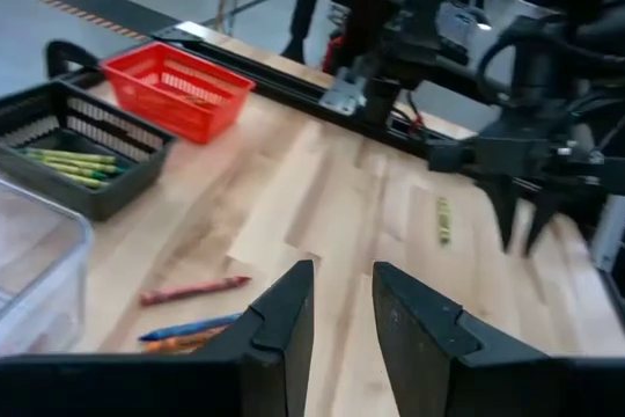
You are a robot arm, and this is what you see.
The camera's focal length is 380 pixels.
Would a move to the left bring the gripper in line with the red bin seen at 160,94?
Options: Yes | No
Yes
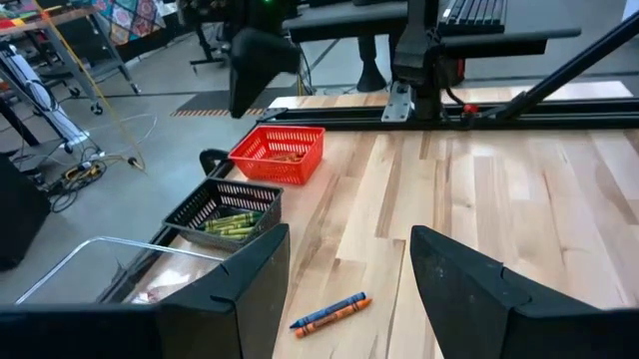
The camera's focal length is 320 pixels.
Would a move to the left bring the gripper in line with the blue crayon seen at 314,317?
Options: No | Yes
Yes
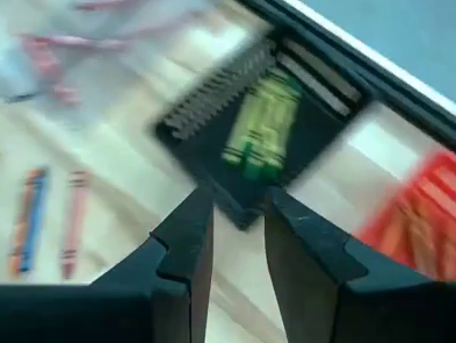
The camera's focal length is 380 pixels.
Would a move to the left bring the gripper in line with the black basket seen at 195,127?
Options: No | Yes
Yes
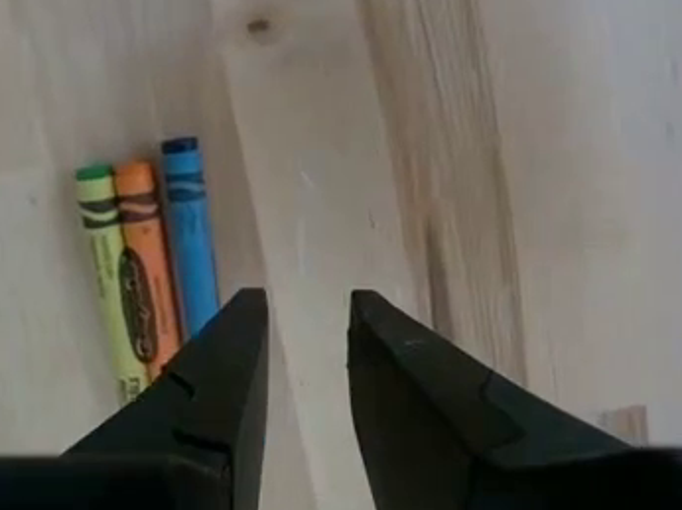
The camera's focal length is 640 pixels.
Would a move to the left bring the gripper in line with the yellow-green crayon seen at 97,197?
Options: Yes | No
Yes
